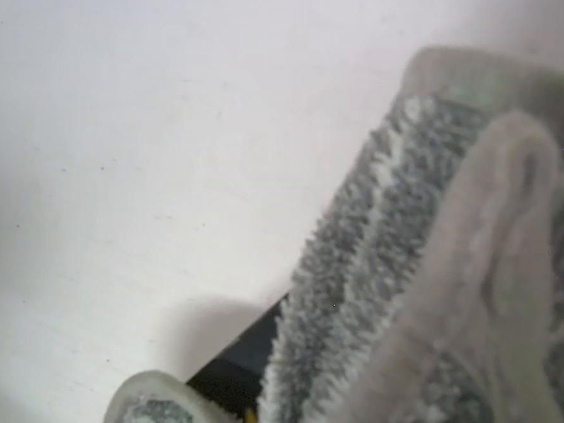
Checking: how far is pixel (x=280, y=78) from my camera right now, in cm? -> 12.6
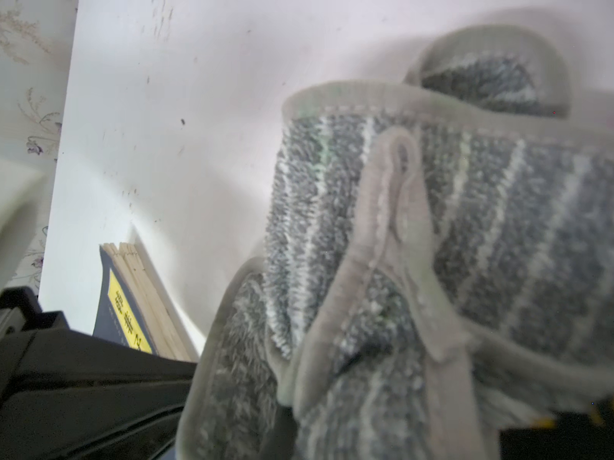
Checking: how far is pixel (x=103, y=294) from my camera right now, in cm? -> 23.3
